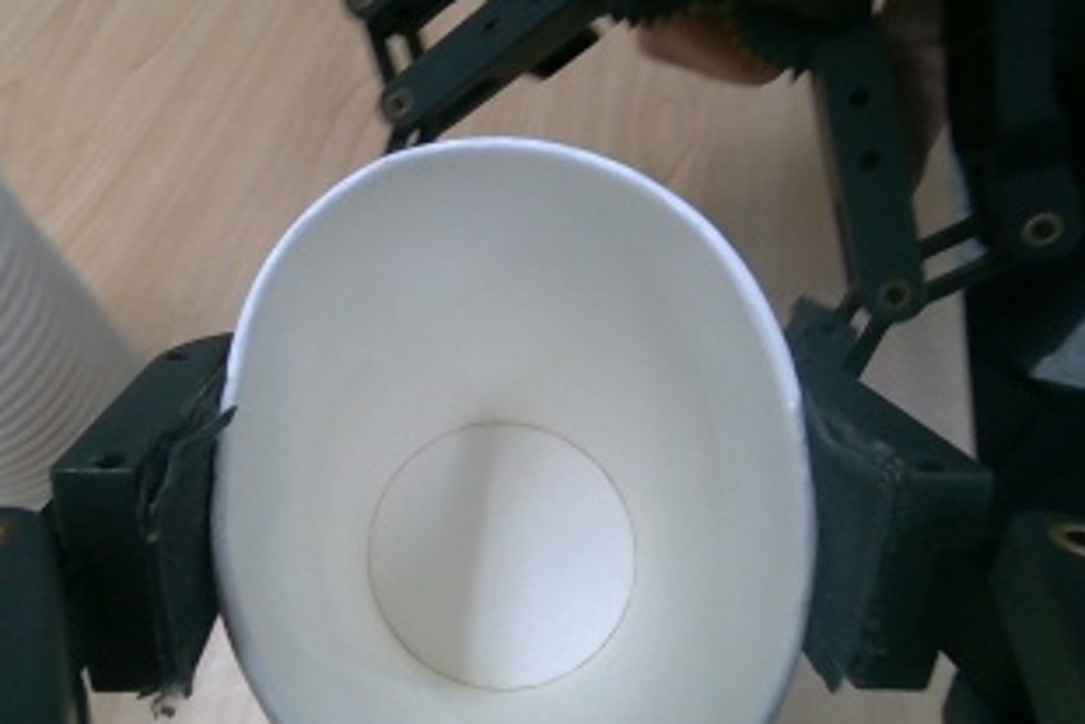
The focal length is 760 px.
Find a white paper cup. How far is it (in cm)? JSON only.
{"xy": [516, 501], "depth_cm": 12.4}
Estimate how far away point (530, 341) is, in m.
0.113
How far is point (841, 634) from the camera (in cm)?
7.6
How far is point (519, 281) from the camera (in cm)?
10.5
